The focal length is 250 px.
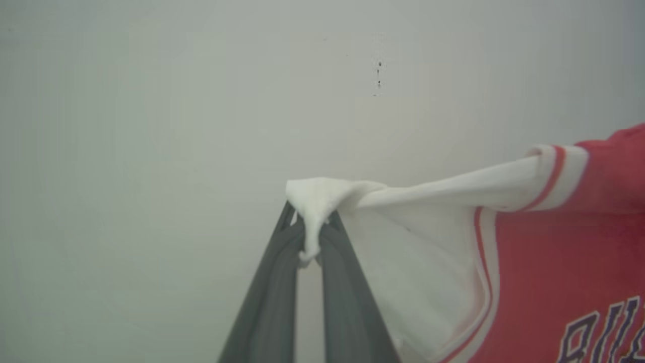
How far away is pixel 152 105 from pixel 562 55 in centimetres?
68.4

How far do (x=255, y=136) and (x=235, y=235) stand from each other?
0.16 m

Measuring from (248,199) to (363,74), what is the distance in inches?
10.06

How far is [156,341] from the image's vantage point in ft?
1.36

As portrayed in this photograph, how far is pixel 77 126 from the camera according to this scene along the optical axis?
34.2 cm

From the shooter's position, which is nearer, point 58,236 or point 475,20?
point 58,236

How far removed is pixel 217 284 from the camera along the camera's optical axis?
0.40 meters

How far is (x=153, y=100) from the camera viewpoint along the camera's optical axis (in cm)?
34.6

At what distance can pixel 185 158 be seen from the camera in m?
0.36

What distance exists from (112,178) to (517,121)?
0.64 metres

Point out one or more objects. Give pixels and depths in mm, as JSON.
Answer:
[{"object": "plain pale wall", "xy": [201, 101], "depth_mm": 353}]

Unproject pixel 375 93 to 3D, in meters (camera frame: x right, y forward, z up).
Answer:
(0.083, 0.367, 0.121)

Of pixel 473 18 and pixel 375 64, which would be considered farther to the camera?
pixel 473 18

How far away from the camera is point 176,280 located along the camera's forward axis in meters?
0.40

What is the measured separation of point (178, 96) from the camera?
1.144ft

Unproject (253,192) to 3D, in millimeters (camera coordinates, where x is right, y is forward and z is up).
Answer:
(-103, 380, -29)

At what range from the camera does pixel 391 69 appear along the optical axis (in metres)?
0.37
